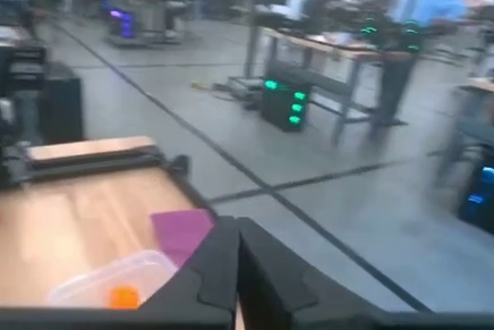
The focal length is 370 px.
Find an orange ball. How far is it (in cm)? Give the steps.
Position in the image: (124, 294)
Edges: (109, 297), (139, 297)
Size in pixels = 139 − 109 = 30 px
Physical size ≈ 4.0 cm
Distance = focal length × physical size / size in pixels = 370 × 4.0 / 30 = 49.3 cm
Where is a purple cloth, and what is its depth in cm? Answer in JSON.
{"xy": [181, 226], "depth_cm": 67.9}
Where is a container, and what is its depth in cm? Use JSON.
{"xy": [144, 270], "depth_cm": 53.3}
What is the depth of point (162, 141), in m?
3.144
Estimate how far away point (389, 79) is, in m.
3.612
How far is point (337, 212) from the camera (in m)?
2.438
